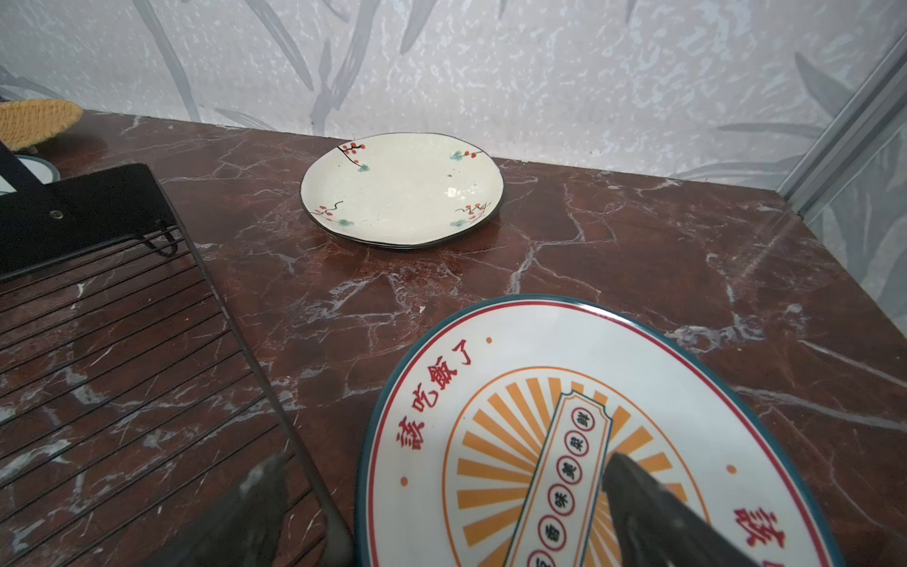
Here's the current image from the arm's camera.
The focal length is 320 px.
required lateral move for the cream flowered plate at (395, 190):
Left
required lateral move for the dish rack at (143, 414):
Left
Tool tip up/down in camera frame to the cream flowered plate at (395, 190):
Up
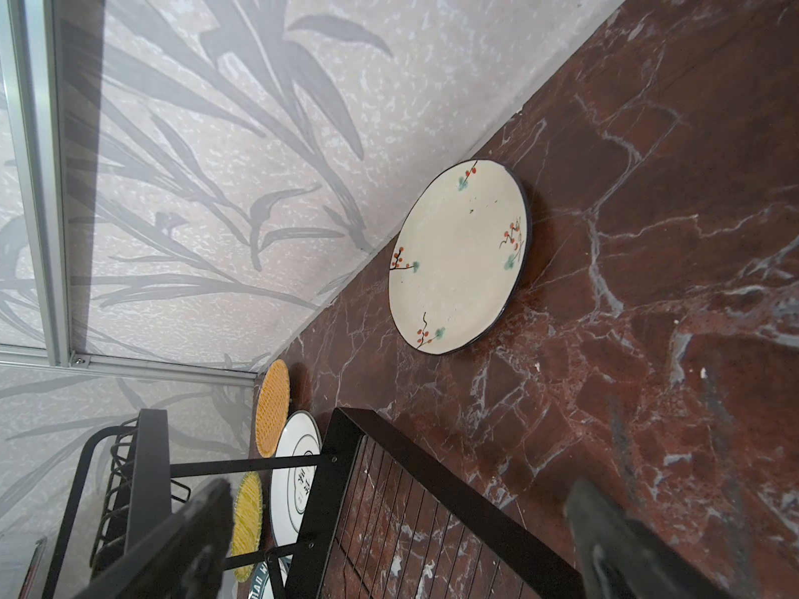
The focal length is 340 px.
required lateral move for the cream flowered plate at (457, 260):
Right
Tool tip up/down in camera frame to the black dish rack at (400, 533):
Down
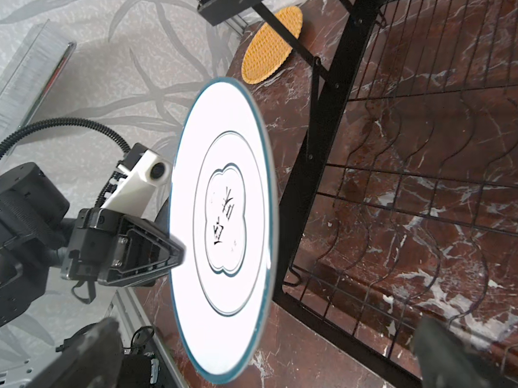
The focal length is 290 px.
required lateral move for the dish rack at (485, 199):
Right
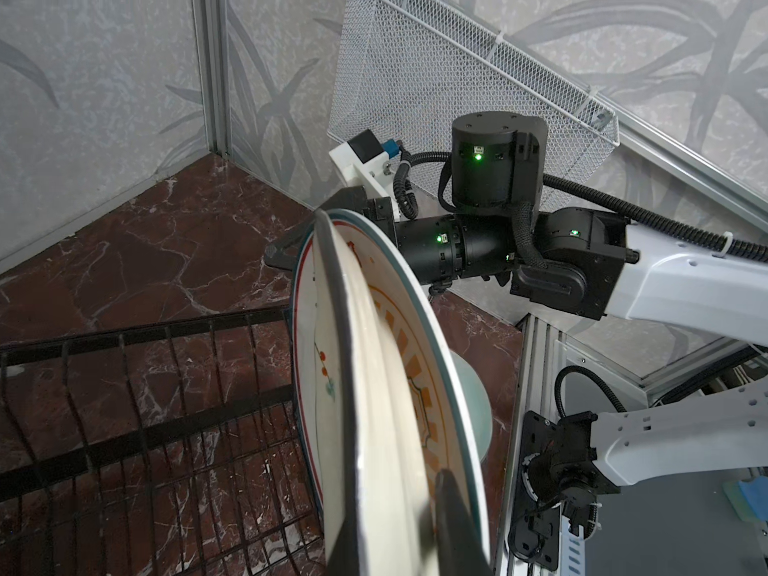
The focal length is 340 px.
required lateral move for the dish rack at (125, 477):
Left
